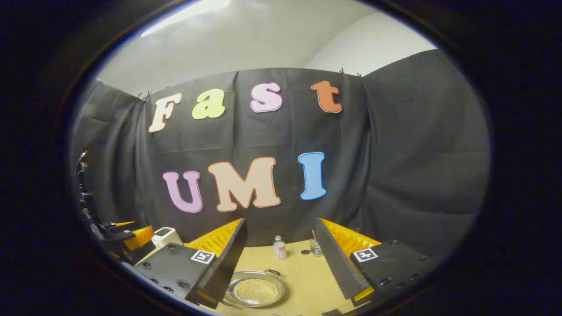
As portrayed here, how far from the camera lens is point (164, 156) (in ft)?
1.947

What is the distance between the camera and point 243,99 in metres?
0.726

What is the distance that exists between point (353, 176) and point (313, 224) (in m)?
0.444

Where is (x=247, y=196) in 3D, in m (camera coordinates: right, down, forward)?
(-0.190, 0.222, 0.740)

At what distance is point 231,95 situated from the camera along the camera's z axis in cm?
71.0

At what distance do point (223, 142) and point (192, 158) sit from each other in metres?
0.207

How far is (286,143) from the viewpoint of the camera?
764mm

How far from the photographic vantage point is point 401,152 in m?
0.576

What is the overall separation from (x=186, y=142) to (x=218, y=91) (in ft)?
1.301

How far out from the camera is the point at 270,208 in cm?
76.4

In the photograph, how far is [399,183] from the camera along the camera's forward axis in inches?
22.75

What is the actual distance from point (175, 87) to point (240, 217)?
3.360ft

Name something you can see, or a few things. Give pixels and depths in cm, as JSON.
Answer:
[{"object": "small bottle", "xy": [279, 247], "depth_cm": 59.6}]

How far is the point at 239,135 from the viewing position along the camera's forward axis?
2.387 feet

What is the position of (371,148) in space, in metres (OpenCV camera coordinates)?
(0.612, -0.103, 0.814)
